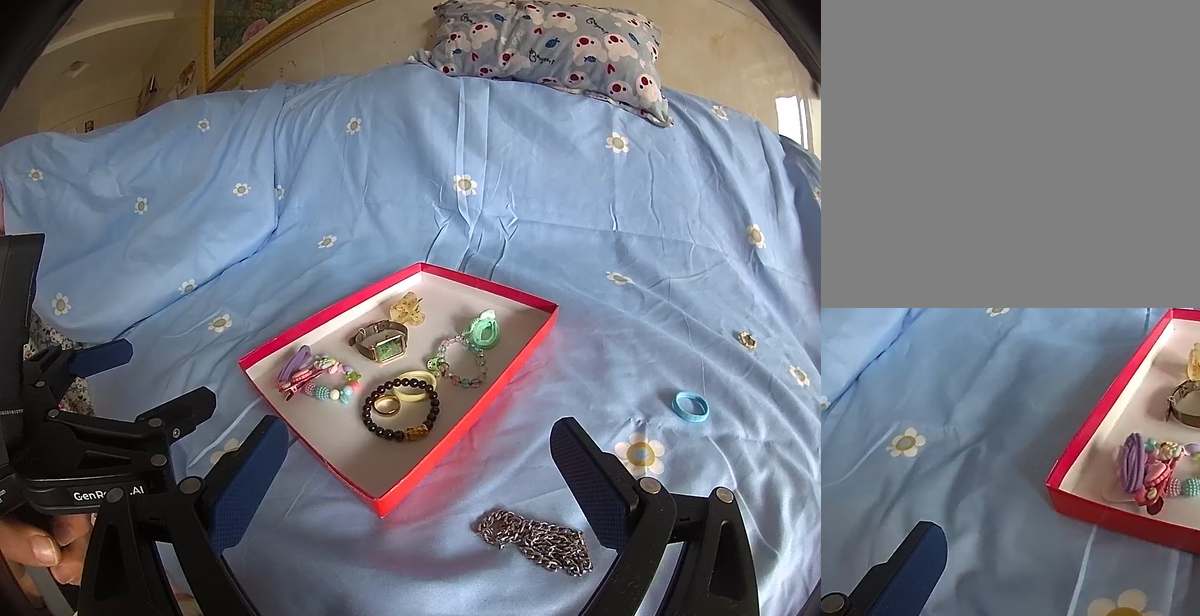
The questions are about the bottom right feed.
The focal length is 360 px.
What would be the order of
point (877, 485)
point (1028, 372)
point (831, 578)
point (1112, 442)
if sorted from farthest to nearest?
1. point (1028, 372)
2. point (877, 485)
3. point (831, 578)
4. point (1112, 442)

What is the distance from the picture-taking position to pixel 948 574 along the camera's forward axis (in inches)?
10.67

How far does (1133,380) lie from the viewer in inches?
12.34

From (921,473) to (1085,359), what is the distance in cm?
21.8

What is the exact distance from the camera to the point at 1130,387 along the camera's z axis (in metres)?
0.311

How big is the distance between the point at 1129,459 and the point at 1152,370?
14.0cm

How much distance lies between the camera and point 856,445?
0.449 meters

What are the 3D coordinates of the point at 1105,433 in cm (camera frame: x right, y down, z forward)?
(7.5, -2.3, 28.3)

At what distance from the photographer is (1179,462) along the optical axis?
24.1cm

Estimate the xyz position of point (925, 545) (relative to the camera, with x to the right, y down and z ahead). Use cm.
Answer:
(-2.5, 2.4, 10.1)

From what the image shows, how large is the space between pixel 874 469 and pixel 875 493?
4.0 centimetres

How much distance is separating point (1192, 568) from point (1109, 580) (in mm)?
51

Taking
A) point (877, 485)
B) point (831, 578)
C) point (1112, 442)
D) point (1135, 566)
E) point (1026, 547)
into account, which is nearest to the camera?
point (1135, 566)

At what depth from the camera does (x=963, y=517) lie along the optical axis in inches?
11.88

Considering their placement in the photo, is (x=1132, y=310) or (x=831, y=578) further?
(x=1132, y=310)

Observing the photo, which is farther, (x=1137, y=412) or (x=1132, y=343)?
(x=1132, y=343)

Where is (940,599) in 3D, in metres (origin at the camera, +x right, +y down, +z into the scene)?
(-0.057, 0.103, 0.260)

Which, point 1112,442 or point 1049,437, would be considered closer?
point 1112,442

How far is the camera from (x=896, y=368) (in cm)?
57.7

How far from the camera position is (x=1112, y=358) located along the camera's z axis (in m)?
0.372

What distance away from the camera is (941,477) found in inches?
13.84

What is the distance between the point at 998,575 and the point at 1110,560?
81mm

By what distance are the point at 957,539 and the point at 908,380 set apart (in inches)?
12.63
